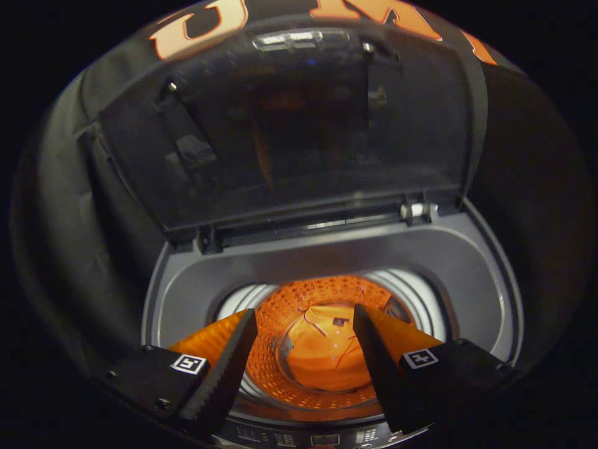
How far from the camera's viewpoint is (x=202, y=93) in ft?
0.397

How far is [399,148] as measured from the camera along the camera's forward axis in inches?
5.95

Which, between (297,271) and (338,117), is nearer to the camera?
(338,117)

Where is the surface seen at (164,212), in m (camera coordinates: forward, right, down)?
(0.195, -0.151, -0.017)

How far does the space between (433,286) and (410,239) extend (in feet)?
0.295

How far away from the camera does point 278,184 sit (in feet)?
0.590

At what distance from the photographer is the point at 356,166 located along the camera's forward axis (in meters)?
0.166

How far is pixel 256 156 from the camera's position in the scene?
0.535ft

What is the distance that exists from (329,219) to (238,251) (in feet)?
0.317

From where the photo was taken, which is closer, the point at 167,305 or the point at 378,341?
the point at 378,341

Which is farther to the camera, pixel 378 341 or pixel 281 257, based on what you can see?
pixel 281 257

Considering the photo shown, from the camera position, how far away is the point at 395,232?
6.63 inches

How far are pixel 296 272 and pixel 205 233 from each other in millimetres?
109

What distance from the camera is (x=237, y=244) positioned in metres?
0.202

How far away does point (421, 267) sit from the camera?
0.648 ft

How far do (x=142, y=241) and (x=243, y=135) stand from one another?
645mm

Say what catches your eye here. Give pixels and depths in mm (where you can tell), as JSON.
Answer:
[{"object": "dark control panel strip", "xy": [322, 439]}, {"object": "dark translucent washing machine lid", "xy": [298, 130], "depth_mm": 149}, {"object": "perforated metal drum", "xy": [273, 367]}, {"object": "grey top-loading washing machine", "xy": [478, 262]}, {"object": "orange clothes", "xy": [326, 352]}]

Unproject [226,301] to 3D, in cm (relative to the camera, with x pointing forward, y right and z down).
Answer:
(23.0, -9.3, 11.1)
